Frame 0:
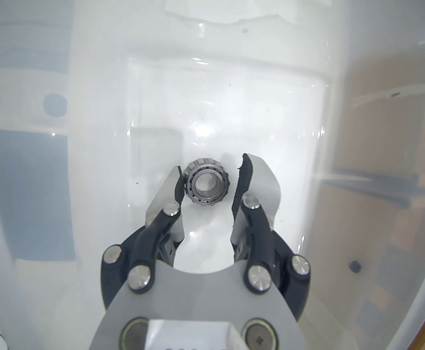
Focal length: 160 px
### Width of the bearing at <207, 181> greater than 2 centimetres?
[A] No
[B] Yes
B

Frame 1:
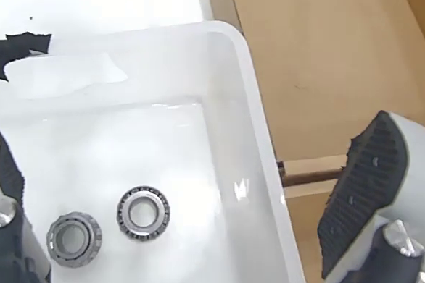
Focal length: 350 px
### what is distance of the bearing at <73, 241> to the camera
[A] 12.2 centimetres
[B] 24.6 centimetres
B

